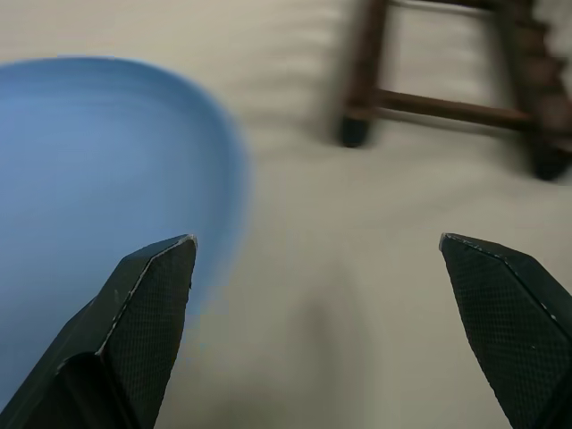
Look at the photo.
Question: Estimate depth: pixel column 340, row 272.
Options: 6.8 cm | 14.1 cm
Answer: 14.1 cm

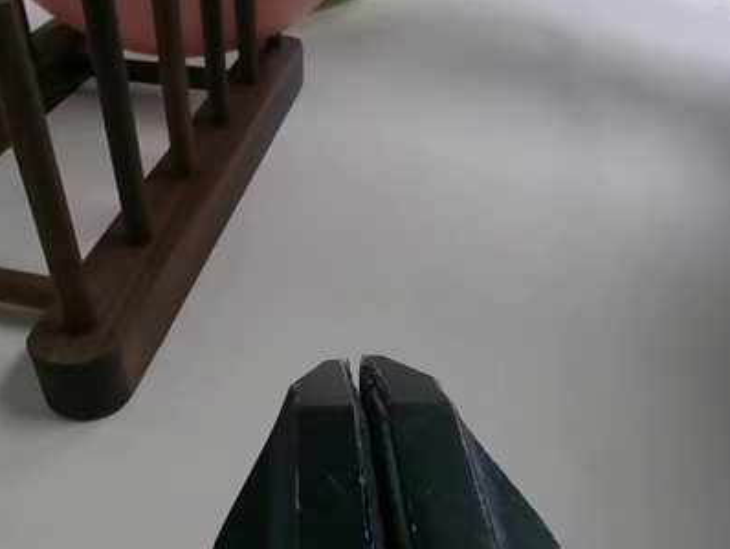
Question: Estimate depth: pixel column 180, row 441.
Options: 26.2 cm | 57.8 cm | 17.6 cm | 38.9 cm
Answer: 17.6 cm

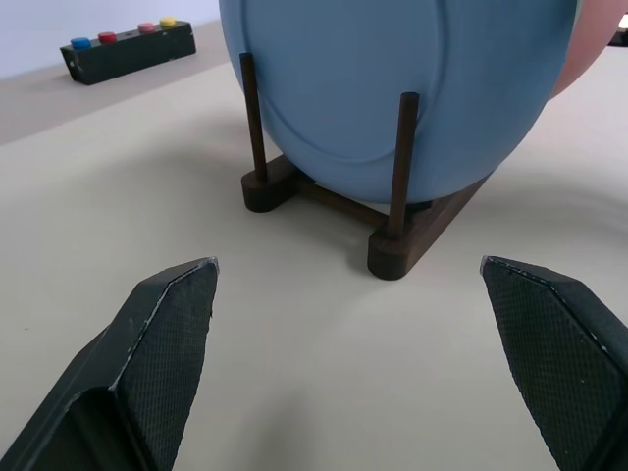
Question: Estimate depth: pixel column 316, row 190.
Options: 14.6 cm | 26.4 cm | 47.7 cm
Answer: 26.4 cm

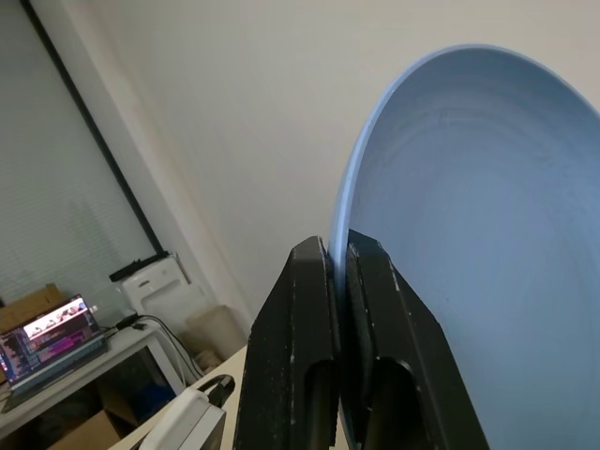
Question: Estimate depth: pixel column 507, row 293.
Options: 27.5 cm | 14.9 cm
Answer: 14.9 cm

